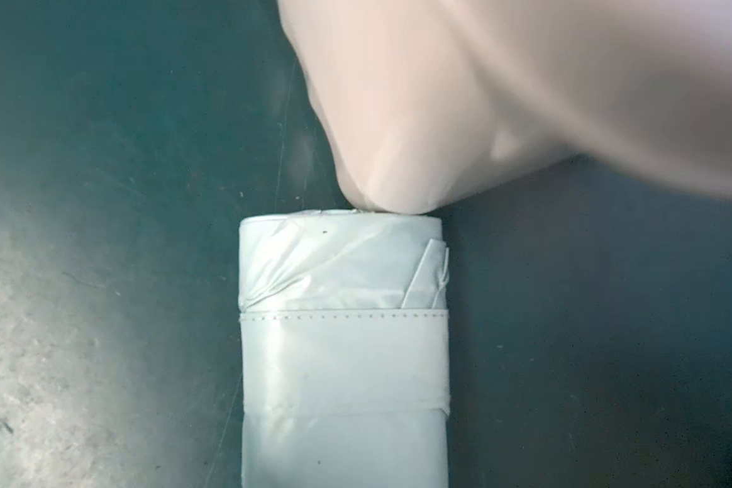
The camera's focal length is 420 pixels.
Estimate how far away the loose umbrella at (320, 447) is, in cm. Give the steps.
Physical span ≈ 6.7 cm
Edges: (241, 448), (446, 446)
Span in the image = √((446 - 241)² + (448 - 446)²) = 205 px
Distance = focal length · physical span / span in the image = 420 · 6.7 / 205 = 13.7 cm
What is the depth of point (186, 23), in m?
0.169
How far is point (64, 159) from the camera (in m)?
0.157
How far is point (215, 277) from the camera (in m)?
0.162
